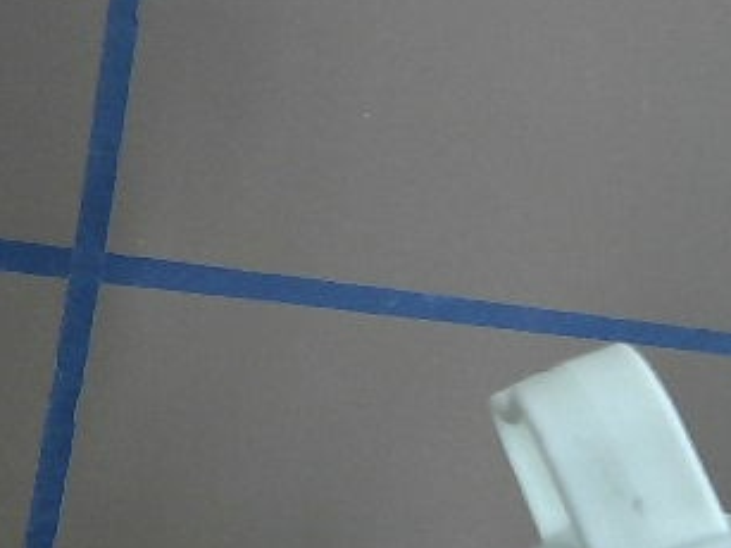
Q: What's the camera's distance to point (x=134, y=472)?
A: I'd estimate 373 mm.
Q: What's the camera's distance to point (x=246, y=506)?
A: I'd estimate 391 mm.
Q: What's the camera's distance to point (x=510, y=55)?
A: I'd estimate 401 mm.
